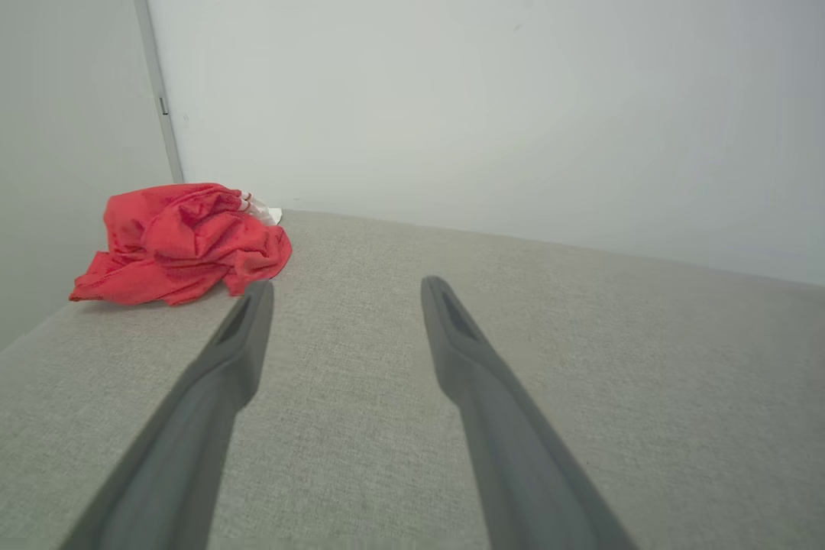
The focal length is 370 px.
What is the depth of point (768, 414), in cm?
23.6
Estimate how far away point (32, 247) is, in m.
0.55
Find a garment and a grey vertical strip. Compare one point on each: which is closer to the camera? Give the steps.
Garment: pixel (188, 239), depth ≈ 31.0 cm
Grey vertical strip: pixel (168, 140), depth ≈ 77.6 cm
Depths: 31.0 < 77.6
Closer: garment
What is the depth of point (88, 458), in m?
0.21
